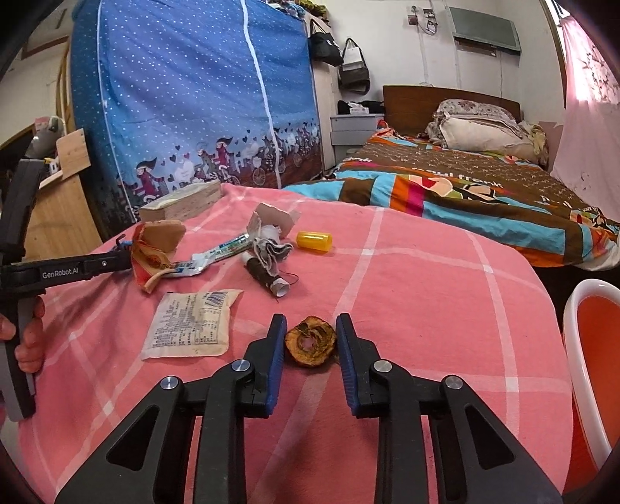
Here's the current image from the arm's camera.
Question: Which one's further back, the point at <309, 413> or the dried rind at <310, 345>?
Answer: The dried rind at <310, 345>, by depth.

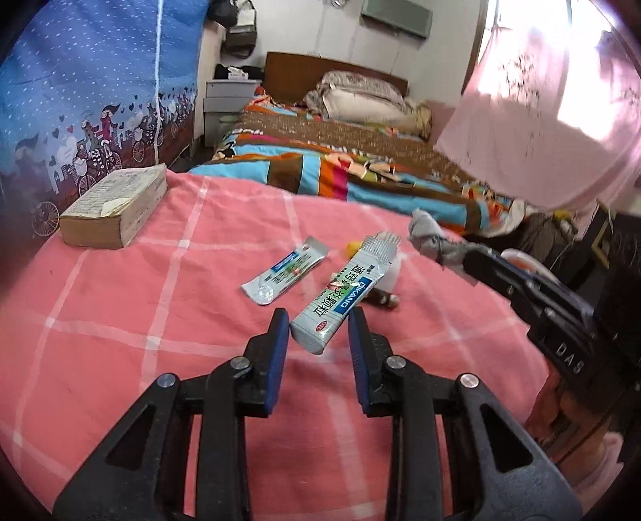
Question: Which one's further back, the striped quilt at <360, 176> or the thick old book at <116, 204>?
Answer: The striped quilt, by depth.

